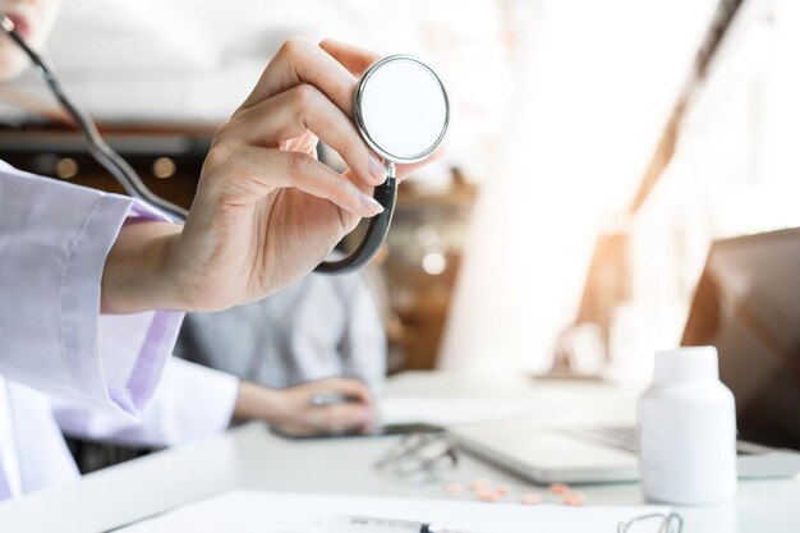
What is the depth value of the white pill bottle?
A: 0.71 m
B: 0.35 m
A: 0.71 m
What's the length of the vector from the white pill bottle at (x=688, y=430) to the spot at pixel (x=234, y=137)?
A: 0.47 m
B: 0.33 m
B: 0.33 m
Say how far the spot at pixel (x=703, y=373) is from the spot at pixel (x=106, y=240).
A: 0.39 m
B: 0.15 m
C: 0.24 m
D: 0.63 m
A: 0.39 m
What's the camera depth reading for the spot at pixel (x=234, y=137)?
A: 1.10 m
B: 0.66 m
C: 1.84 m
B: 0.66 m
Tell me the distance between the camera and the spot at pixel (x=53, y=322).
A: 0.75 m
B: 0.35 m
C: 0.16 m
A: 0.75 m
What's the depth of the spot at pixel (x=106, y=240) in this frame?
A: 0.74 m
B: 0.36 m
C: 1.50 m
A: 0.74 m
